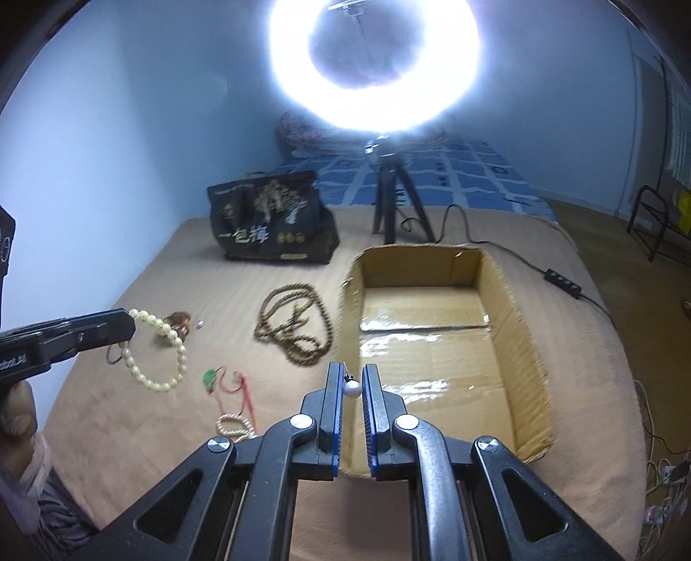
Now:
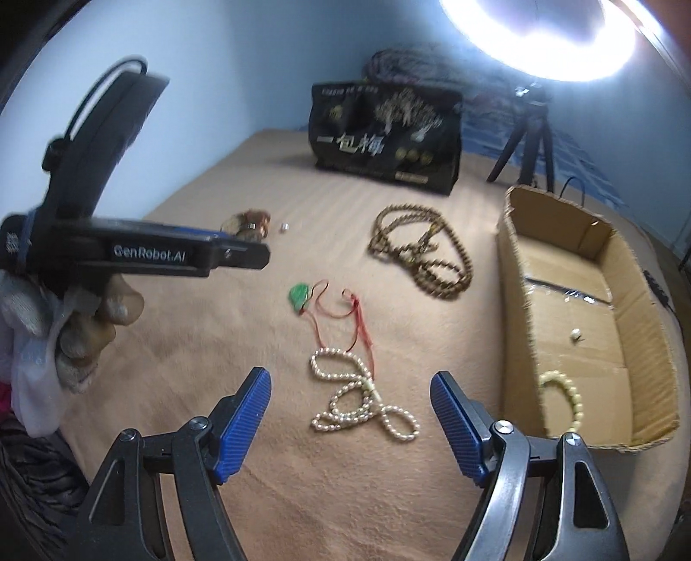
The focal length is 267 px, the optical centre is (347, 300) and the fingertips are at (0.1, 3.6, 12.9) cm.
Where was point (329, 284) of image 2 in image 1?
[227, 368]
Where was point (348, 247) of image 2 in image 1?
[242, 334]
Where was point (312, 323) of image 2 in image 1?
[217, 398]
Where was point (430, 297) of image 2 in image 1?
[296, 366]
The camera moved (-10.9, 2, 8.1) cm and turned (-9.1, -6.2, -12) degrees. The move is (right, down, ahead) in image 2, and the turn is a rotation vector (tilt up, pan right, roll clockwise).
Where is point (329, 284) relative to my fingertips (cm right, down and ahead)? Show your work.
Same point in image 1: (227, 368)
Lens distortion: too large to triangulate
Estimated depth ≈ 24.6 cm
Right of the camera = (x - centre x) × depth / focal length = (329 - 347) × 24.6 / 267 = -1.7 cm
Down from the camera = (y - centre y) × depth / focal length = (284 - 300) × 24.6 / 267 = -1.5 cm
From the fingertips = (right, down, depth) - fingertips = (-1.7, -1.5, 24.6) - (0.1, 3.6, 12.9) = (-1.8, -5.1, 11.7) cm
Between the fingers? no
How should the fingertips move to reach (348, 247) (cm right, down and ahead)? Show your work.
Same point in image 1: (242, 334)
Lens distortion: too large to triangulate
Estimated depth ≈ 27.7 cm
Right of the camera = (x - centre x) × depth / focal length = (348 - 347) × 27.7 / 267 = 0.1 cm
Down from the camera = (y - centre y) × depth / focal length = (247 - 300) × 27.7 / 267 = -5.5 cm
From the fingertips = (right, down, depth) - fingertips = (0.1, -5.5, 27.7) - (0.1, 3.6, 12.9) = (0.0, -9.1, 14.8) cm
Between the fingers? no
